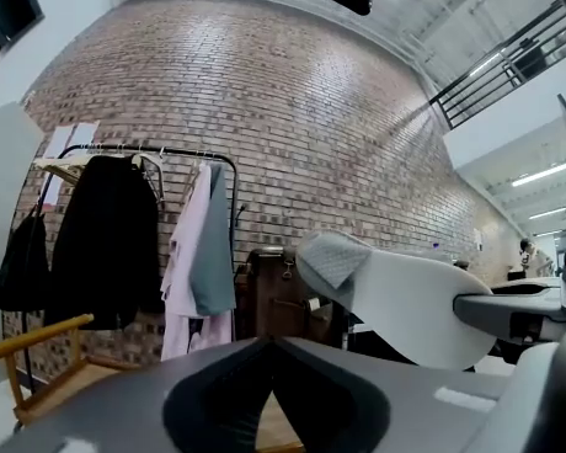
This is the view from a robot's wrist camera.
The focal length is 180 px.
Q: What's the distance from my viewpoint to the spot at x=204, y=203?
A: 55.1 cm
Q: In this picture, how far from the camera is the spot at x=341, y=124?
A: 150.3 cm
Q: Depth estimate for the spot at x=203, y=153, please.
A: 82.5 cm
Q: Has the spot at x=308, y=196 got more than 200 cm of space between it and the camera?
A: no
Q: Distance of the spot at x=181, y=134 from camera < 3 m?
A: yes
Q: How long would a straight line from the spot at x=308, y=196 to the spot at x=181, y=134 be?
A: 90.6 cm
